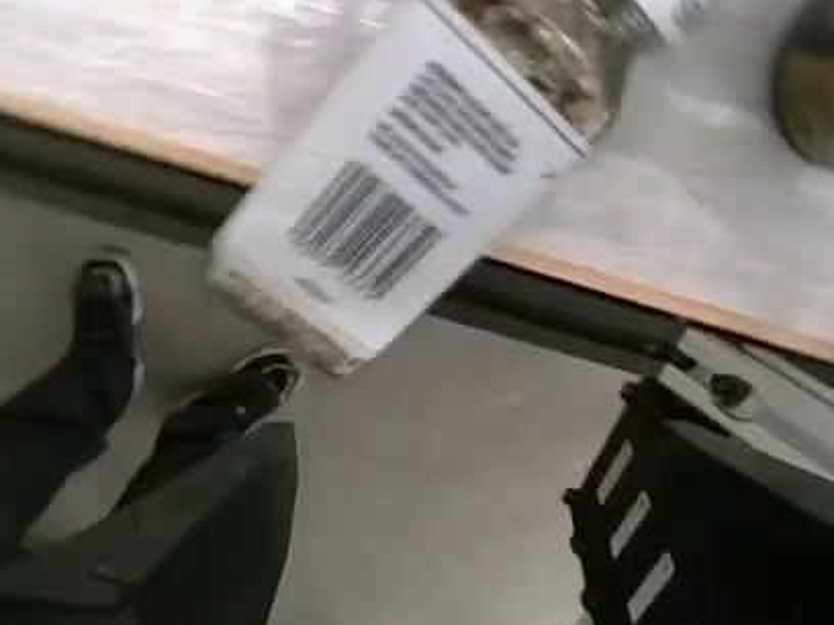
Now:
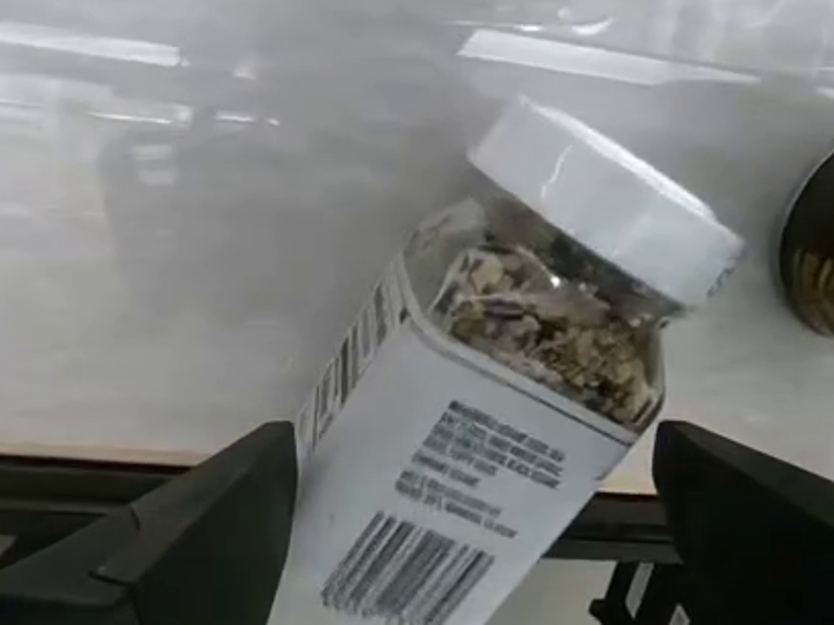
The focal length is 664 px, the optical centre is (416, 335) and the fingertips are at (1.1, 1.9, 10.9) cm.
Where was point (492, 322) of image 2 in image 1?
[486, 5]
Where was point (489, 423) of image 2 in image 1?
[459, 92]
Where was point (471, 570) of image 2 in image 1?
[420, 242]
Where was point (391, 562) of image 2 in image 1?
[352, 215]
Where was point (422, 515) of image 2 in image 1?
[386, 172]
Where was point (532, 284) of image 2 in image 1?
out of view
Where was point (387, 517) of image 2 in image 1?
[356, 167]
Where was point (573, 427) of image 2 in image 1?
[532, 118]
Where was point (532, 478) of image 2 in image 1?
[487, 160]
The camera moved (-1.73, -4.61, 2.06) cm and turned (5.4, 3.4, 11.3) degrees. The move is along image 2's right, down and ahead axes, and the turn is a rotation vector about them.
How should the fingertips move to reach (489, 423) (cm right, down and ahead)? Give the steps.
Same point in image 1: (459, 92)
Lens distortion: small
With the camera's turn undone = (459, 92) rotated by (-5.4, -3.4, -11.3) degrees = (378, 161)
Shift in y = 161 - 423 = -262 px
Pixels from centre = 161 - 335 = -174 px
Depth = (focal length · move down - pixels from centre · move ahead) / shift = (664 · (-4.61) - (-174) · 2.06) / (-262) = (-3061.04 - (-358.44)) / (-262) = -2702.6 / (-262) = 10.3 cm
Right of the camera = (x - centre x) · depth / focal length = (489 - 416) · 10.3 / 664 = 1.1 cm
Down from the camera = (y - centre y) · depth / focal length = (423 - 335) · 10.3 / 664 = 1.4 cm
From the fingertips = (right, down, depth) - fingertips = (1.1, 1.4, 10.3) - (1.1, 1.9, 10.9) = (0.0, -0.5, -0.6) cm
Between the fingers? yes
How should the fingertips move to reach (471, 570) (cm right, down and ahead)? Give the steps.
Same point in image 1: (420, 242)
Lens distortion: small
With the camera's turn undone = (420, 242) rotated by (-5.4, -3.4, -11.3) degrees = (369, 310)
Shift in y = 310 - 570 = -260 px
Pixels from centre = 310 - 335 = -25 px
Depth = (focal length · move down - pixels from centre · move ahead) / shift = (664 · (-4.61) - (-25) · 2.06) / (-260) = (-3061.04 - (-51.5)) / (-260) = -3009.54 / (-260) = 11.6 cm
Right of the camera = (x - centre x) · depth / focal length = (471 - 416) · 11.6 / 664 = 1.0 cm
Down from the camera = (y - centre y) · depth / focal length = (570 - 335) · 11.6 / 664 = 4.1 cm
From the fingertips = (right, down, depth) - fingertips = (1.0, 4.1, 11.6) - (1.1, 1.9, 10.9) = (-0.1, 2.2, 0.7) cm
Between the fingers? no
